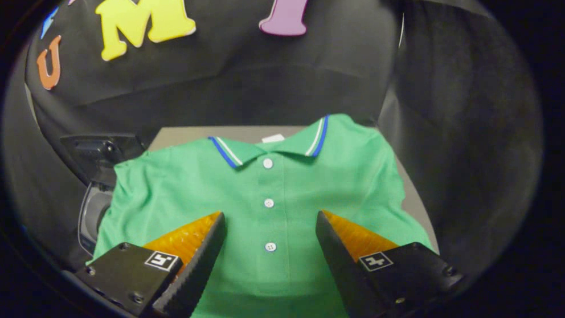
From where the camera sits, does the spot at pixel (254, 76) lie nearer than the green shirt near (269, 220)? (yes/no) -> No
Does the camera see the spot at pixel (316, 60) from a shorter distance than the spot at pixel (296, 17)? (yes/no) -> No
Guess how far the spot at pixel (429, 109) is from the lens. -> 33.8 centimetres
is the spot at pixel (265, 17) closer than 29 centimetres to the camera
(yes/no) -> No
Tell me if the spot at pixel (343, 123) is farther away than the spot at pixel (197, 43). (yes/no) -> No
